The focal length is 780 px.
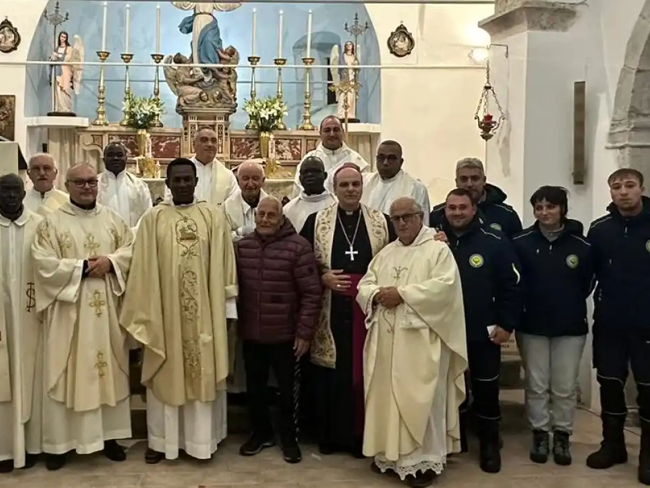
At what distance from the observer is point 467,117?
12.2 m

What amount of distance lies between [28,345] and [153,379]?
760 mm

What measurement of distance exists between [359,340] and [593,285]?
4.84 feet

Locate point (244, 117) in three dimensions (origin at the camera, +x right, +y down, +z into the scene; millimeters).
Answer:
(-1286, -2025, 12282)

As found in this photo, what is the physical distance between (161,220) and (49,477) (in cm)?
159

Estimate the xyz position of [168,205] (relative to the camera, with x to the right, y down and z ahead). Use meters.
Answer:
(-0.95, -0.23, 4.62)

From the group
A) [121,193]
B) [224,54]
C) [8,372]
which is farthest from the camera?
[224,54]

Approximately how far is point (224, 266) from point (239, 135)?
656 cm

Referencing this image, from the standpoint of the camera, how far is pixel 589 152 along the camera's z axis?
6.16m

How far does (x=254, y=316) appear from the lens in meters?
4.54

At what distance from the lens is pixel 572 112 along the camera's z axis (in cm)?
622

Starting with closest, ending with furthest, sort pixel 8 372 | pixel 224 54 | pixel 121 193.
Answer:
pixel 8 372 → pixel 121 193 → pixel 224 54

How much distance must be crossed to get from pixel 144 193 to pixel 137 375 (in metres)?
1.39

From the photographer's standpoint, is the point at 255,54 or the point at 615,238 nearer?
the point at 615,238

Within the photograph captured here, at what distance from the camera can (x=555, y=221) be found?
479 cm

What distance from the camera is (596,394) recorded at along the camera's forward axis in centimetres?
610

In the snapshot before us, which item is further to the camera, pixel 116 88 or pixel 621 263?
pixel 116 88

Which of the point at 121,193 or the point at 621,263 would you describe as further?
the point at 121,193

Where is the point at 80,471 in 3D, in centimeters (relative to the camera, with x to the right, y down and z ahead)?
(-141, 131, 441)

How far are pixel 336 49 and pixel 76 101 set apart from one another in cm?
419

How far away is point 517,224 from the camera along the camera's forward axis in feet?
17.2

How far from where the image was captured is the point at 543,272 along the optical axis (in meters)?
4.82

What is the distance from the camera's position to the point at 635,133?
577 cm
